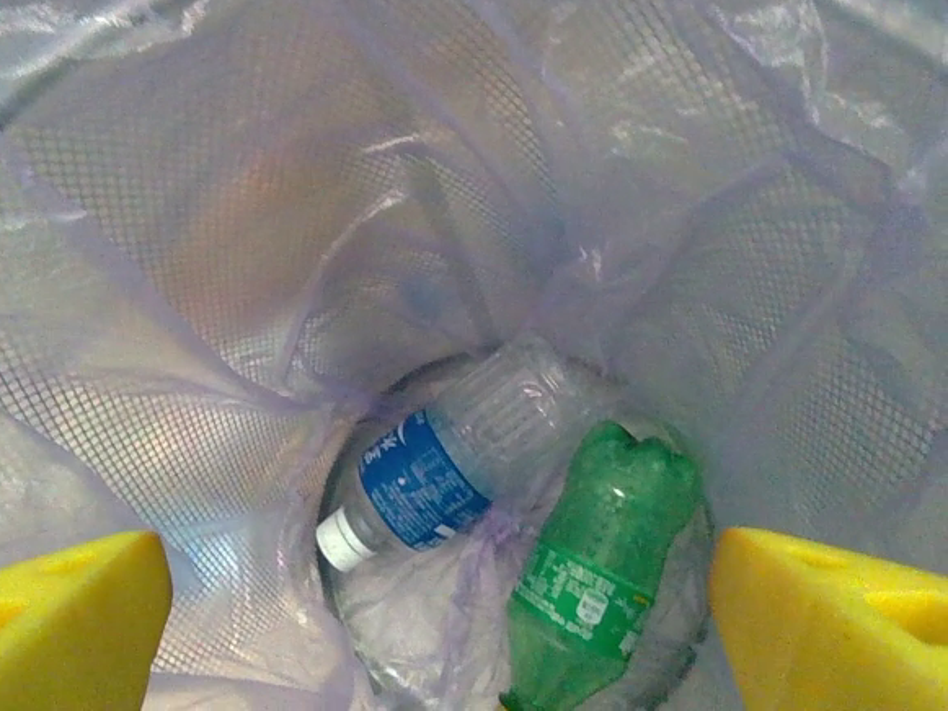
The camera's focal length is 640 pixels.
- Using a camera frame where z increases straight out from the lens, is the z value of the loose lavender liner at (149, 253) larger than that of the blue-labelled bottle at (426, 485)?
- No
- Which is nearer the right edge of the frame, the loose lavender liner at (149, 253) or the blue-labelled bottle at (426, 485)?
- The blue-labelled bottle
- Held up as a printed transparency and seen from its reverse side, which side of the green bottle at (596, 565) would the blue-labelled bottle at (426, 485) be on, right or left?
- Right
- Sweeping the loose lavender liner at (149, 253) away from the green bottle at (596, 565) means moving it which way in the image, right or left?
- Left
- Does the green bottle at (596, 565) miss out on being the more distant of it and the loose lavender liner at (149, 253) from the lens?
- No
